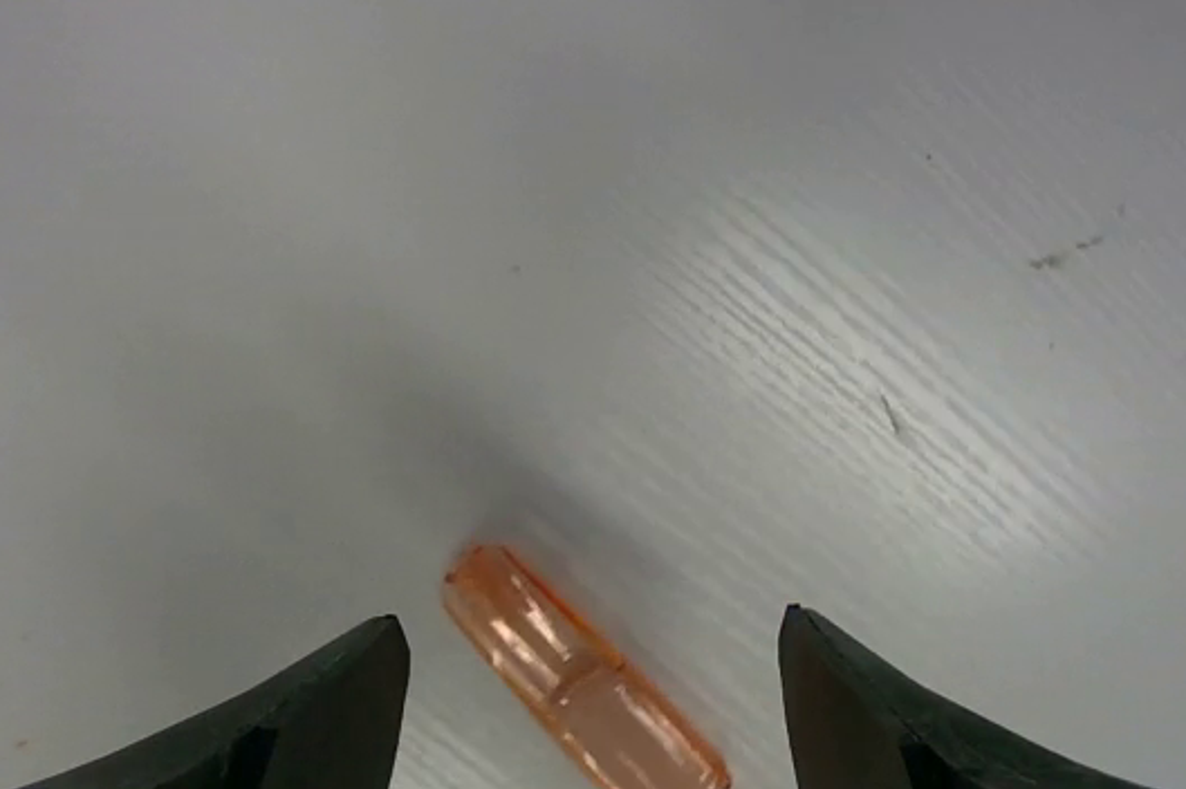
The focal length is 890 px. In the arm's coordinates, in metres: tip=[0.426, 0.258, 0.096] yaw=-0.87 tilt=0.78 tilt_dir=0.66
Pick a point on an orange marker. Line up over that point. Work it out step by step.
Orange marker: at (666, 778)
Going straight down, the gripper lands at: (592, 573)
Gap right in the image ~ 0.016 m
Gap up in the image ~ -0.048 m
Image right, in the arm's axes = (cos(yaw), sin(yaw)) = (cos(-0.87), sin(-0.87)) = (0.645, -0.764)
Image up, in the arm's axes = (-sin(yaw), cos(yaw)) = (0.764, 0.645)
Move = gap right * image right + gap up * image up = 0.016 * (0.645, -0.764) + (-0.048) * (0.764, 0.645) = (-0.026, -0.043) m
Goal = tip + move = (0.426, 0.258) + (-0.026, -0.043) = (0.400, 0.215) m
Length of the move = sqrt((-0.026)**2 + (-0.043)**2) = 0.050 m
Lined up already (within 0.02 m)? 0.050 >= 0.02, so no
